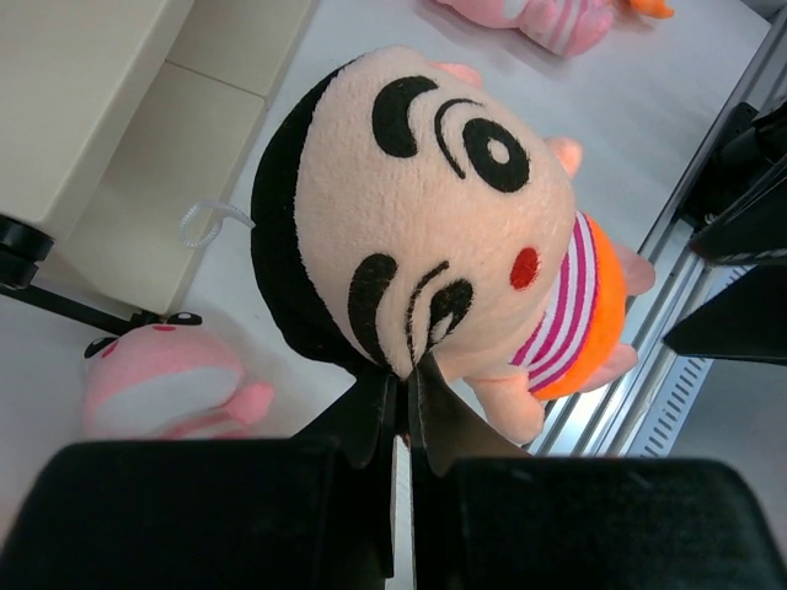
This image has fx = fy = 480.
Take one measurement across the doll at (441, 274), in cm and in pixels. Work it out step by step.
Actual span ~ 7.6 cm
Edge pixels: (400, 377), (508, 111)
Apparent span = sqrt((508 - 400)**2 + (377 - 111)**2) = 287 px
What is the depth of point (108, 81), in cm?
22.6
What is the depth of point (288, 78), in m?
0.503
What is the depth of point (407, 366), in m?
0.116
